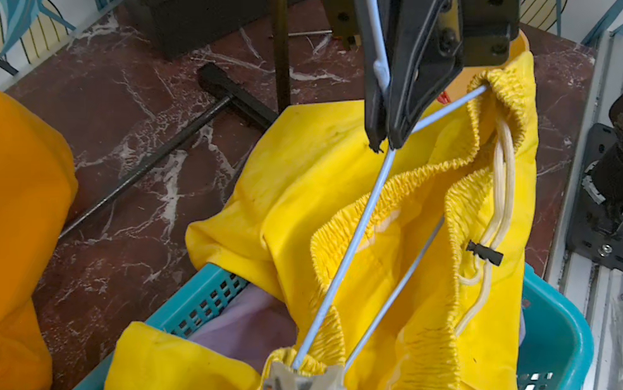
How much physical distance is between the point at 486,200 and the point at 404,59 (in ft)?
0.356

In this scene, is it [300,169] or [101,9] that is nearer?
[300,169]

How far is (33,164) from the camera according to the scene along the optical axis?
0.399 m

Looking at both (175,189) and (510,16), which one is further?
(175,189)

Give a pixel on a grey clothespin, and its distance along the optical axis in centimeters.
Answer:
(301, 385), 10.1 centimeters

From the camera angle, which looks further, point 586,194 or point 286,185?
point 586,194

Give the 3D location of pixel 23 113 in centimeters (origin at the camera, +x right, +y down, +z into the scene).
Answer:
(-27.8, -7.4, 39.8)

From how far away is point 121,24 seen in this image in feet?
2.116

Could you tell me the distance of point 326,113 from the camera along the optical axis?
379 mm

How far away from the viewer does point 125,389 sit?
273mm

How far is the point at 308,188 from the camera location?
340 mm

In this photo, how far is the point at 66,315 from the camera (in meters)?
0.425

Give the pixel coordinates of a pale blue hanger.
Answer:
(342, 266)

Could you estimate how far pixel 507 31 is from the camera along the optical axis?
214 millimetres

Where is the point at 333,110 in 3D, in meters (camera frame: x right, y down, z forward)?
(0.019, -0.072, 0.381)

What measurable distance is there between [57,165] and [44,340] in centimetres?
16.0

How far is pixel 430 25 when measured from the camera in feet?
0.608

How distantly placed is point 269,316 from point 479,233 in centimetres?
19.4

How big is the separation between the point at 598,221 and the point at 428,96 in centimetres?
40.9

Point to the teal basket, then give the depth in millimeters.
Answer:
(556, 353), 350 millimeters
